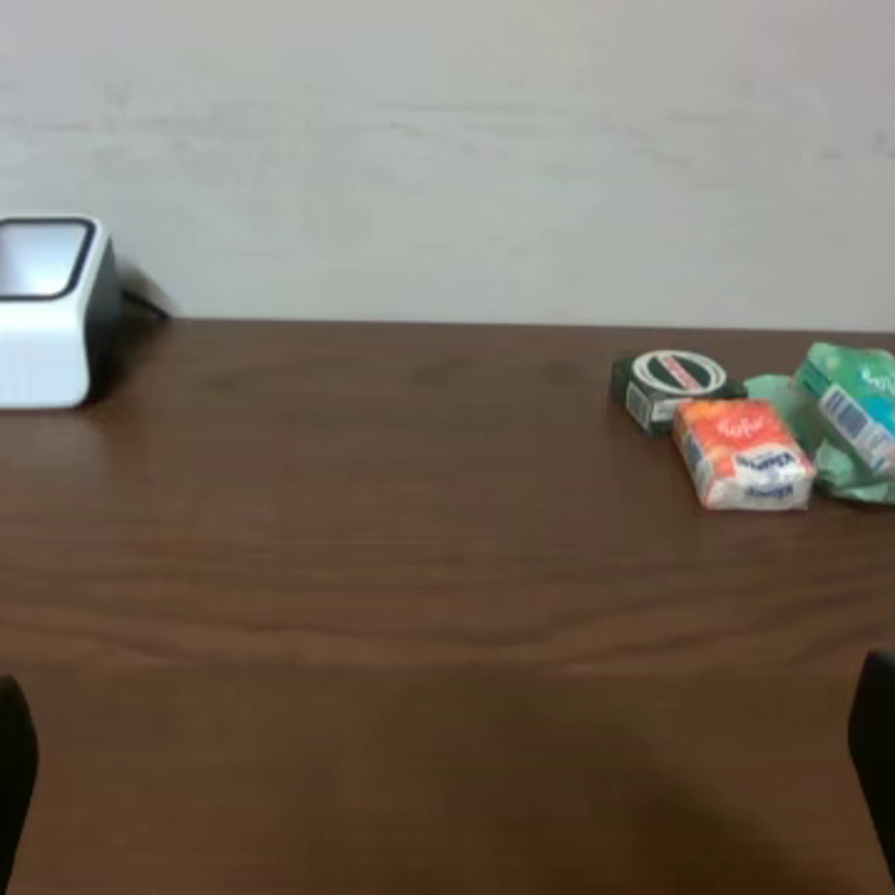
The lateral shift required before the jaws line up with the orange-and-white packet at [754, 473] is seventeen centimetres to the right.
